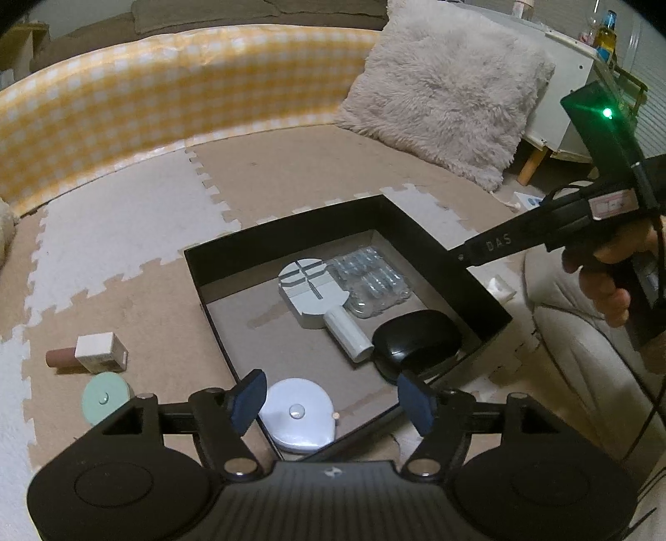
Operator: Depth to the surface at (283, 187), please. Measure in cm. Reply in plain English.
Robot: The surface at (283, 187) has a depth from the camera of 40.9 cm.
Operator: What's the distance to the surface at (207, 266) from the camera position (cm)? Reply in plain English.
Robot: From the viewpoint of this photo, the surface at (207, 266) is 24.3 cm away.
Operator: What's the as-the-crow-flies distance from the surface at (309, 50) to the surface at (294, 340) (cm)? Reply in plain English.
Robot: In the real scene, the surface at (309, 50) and the surface at (294, 340) are separated by 52.1 cm, point to point.
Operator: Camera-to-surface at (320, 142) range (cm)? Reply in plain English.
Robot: The camera's distance to the surface at (320, 142) comes out to 52.6 cm.
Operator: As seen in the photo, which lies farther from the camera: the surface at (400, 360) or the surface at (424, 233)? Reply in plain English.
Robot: Checking the surface at (400, 360) against the surface at (424, 233), the farther from the camera turns out to be the surface at (424, 233).
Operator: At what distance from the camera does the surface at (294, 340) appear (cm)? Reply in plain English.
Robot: Along the camera's viewing axis, the surface at (294, 340) is 25.9 cm out.
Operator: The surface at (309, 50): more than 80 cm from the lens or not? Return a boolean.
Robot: false
